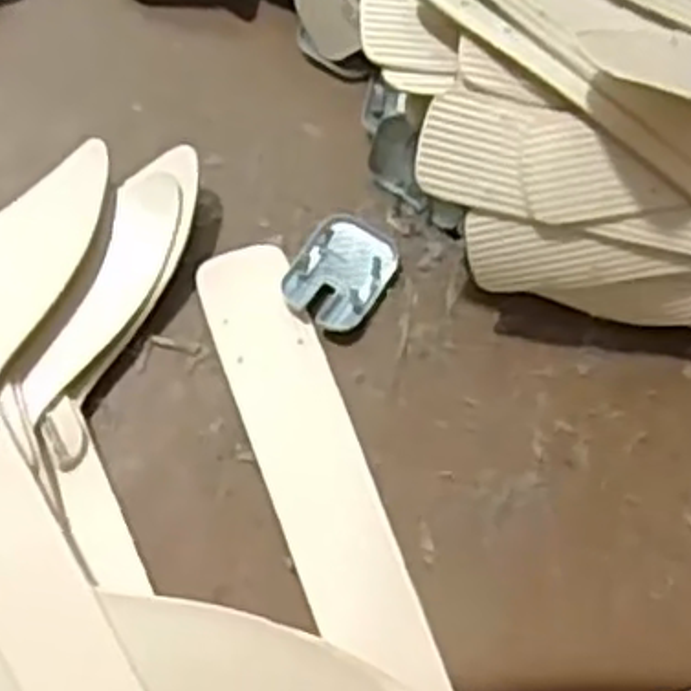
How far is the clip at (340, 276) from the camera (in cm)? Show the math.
Edge pixels: (375, 229), (310, 321)
Physical size ~ 3.8 cm
Size in the image = sqrt((375 - 310)**2 + (321 - 229)**2) = 113 px
Focal length ~ 1110 px
Distance = focal length * physical size / size in the image = 1110 * 3.8 / 113 = 37.3 cm
